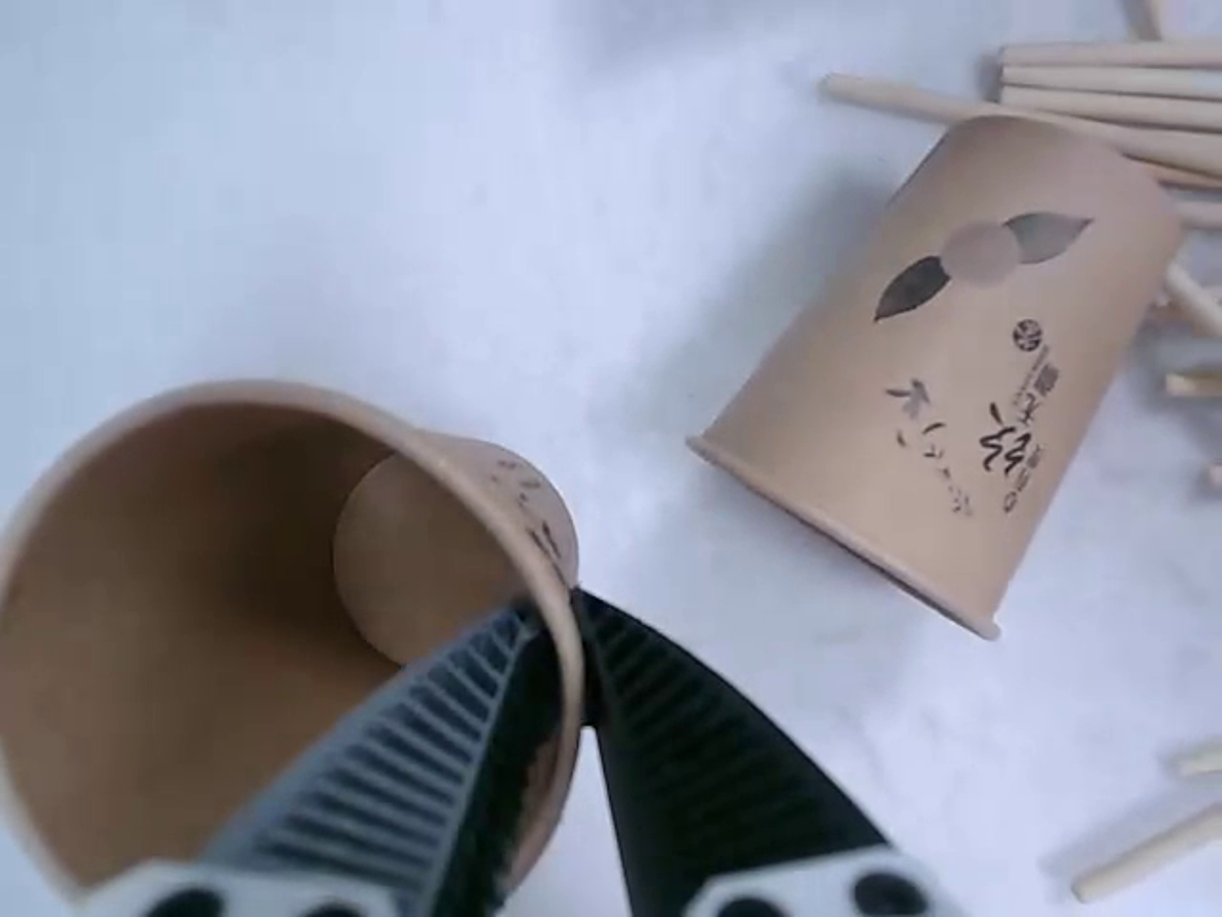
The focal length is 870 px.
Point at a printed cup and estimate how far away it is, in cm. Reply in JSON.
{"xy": [955, 365], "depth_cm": 15.1}
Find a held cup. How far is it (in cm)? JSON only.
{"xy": [231, 612], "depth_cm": 17.1}
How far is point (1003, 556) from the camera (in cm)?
15.6
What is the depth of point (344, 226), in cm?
24.4
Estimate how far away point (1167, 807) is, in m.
0.192
